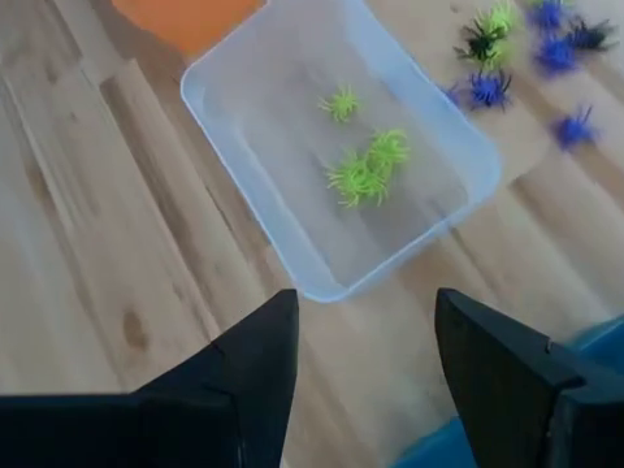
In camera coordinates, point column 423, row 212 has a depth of 28 centimeters.
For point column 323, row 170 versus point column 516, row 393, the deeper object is point column 323, row 170.
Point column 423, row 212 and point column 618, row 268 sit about 12 centimeters from each other.
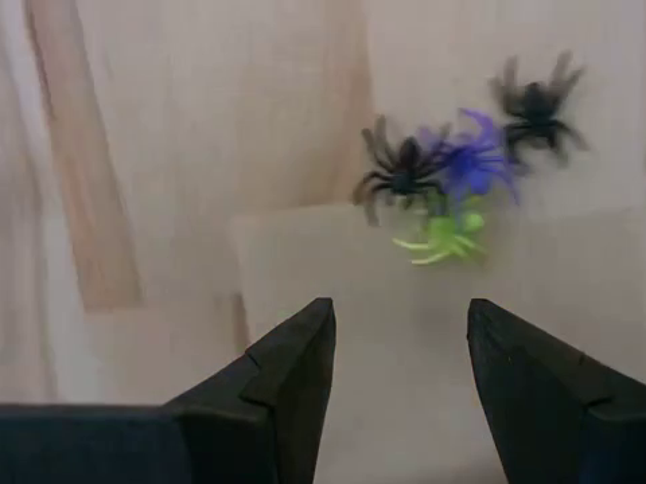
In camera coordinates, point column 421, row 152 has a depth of 13 centimeters.
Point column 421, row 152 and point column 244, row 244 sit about 6 centimeters from each other.
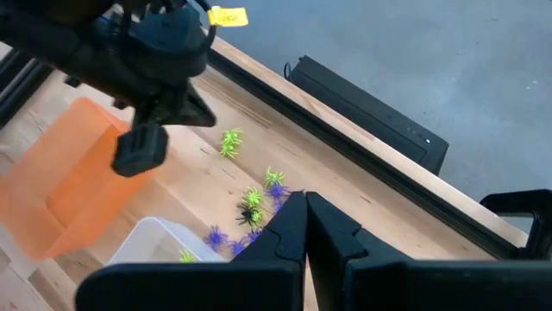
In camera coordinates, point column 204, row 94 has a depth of 42 centimeters.
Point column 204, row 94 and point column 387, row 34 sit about 118 centimeters from each other.
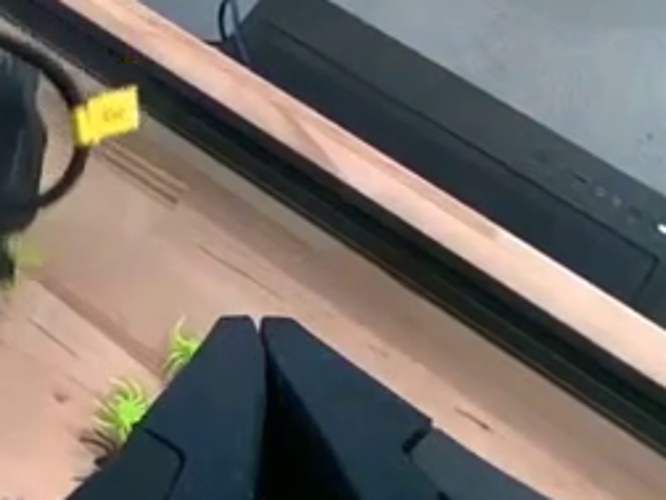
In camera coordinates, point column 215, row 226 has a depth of 39 centimeters.
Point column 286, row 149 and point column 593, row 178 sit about 43 centimeters from each other.
